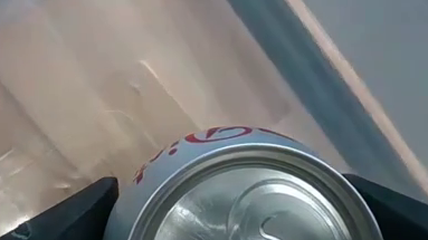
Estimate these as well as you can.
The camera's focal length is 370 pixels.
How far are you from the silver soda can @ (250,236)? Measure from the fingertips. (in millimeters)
28mm.
